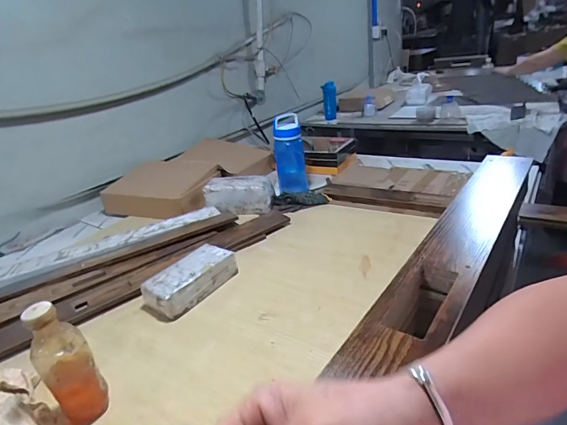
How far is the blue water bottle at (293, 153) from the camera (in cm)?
129.1
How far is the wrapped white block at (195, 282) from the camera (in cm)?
85.7
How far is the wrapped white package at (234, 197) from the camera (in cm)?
123.7
